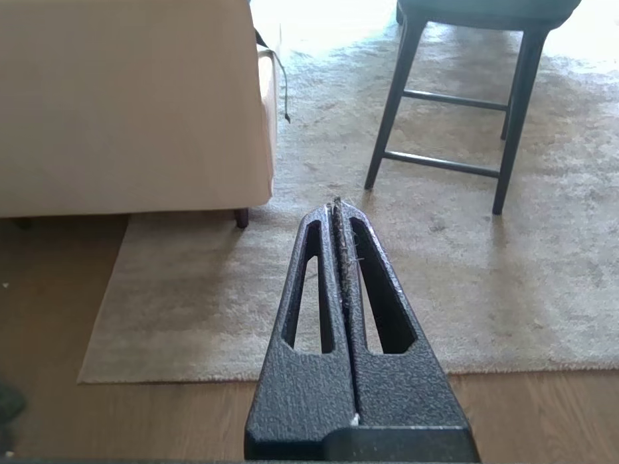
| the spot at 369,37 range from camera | 195 cm. |
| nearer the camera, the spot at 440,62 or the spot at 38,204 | The spot at 38,204. |
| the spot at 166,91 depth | 82 cm. |
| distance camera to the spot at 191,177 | 99 cm. |
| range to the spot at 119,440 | 85 cm. |
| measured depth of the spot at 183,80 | 80 cm. |
